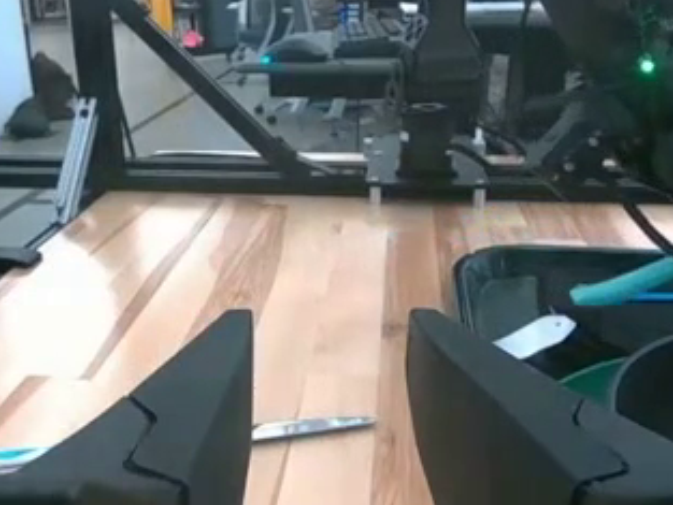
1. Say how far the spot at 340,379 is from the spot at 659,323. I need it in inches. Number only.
9.0
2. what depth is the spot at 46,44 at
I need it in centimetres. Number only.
466.2
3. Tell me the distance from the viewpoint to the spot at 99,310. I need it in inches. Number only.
20.4
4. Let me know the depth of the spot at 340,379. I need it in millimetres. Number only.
439
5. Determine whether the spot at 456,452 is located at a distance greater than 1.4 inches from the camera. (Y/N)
Y
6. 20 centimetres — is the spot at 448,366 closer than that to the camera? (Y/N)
Y
